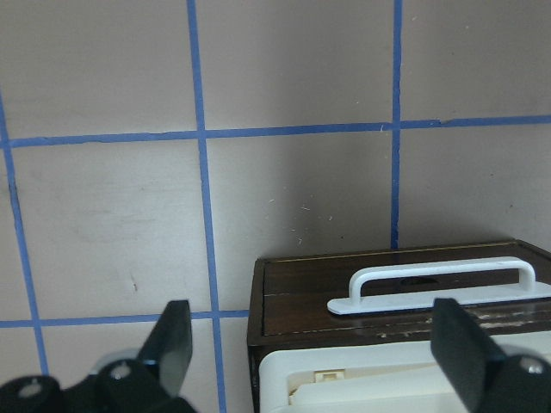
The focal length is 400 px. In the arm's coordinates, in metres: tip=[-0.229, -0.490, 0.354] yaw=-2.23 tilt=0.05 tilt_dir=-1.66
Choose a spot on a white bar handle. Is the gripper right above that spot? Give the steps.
White bar handle: at (527, 288)
Going straight down, the gripper lands at: (286, 185)
Offset right in the image ≈ 0.210 m
Offset up in the image ≈ -0.074 m
Image right, in the arm's axes = (cos(yaw), sin(yaw)) = (cos(-2.23), sin(-2.23)) = (-0.612, -0.790)
Image up, in the arm's axes = (-sin(yaw), cos(yaw)) = (0.790, -0.612)
Move = offset right × image right + offset up × image up = 0.210 × (-0.612, -0.790) + (-0.074) × (0.790, -0.612) = (-0.187, -0.121) m
New position = tip + move = (-0.229, -0.490) + (-0.187, -0.121) = (-0.416, -0.611) m
Length of the move = √((-0.187)² + (-0.121)²) = 0.223 m
Lined up (within 0.02 m)? 0.223 ≥ 0.02, so no
